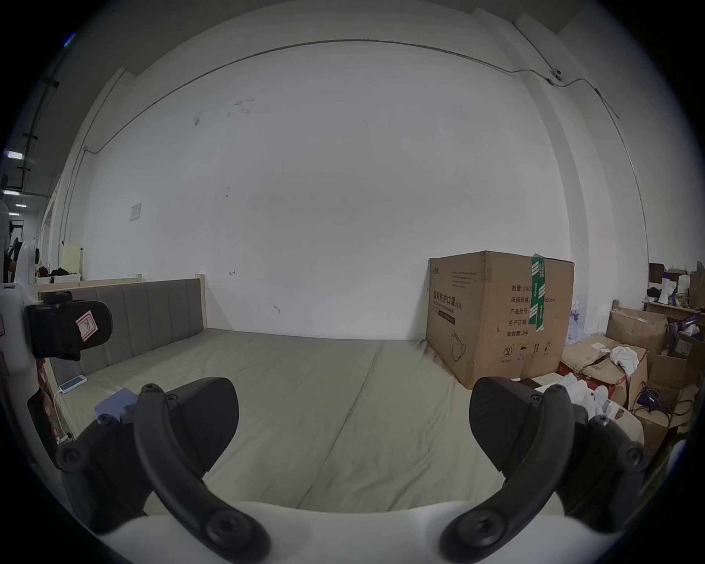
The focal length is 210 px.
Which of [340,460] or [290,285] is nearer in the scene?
[340,460]

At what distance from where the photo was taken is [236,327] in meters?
1.27

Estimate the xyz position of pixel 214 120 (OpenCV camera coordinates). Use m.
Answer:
(-1.197, -1.405, 1.185)

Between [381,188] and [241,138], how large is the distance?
1.15 metres

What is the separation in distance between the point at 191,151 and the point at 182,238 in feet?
2.60

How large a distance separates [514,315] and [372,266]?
80.7 centimetres

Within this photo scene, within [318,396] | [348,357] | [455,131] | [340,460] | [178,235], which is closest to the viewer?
[340,460]

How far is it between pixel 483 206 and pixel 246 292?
1678mm

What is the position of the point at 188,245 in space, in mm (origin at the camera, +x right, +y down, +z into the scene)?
(-1245, -276, 1248)

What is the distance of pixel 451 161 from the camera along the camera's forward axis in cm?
115.4

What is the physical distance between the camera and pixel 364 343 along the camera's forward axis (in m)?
1.16

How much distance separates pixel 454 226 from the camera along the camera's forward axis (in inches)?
46.55

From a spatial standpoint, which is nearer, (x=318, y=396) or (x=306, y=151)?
(x=318, y=396)

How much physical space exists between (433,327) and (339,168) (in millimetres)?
1114

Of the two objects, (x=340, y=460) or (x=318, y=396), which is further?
(x=318, y=396)

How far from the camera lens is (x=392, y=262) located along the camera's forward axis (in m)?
1.22

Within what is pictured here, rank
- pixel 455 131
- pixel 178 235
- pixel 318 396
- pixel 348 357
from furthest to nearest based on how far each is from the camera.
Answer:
pixel 178 235
pixel 455 131
pixel 348 357
pixel 318 396

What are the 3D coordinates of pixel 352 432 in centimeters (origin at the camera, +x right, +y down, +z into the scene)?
(0.0, 38.3, 44.4)

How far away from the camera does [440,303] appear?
1011 mm

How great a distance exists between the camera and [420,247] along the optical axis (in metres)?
1.20

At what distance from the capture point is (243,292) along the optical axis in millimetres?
1253

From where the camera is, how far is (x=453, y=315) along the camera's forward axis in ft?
2.77

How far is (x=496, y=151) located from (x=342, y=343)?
1759 millimetres
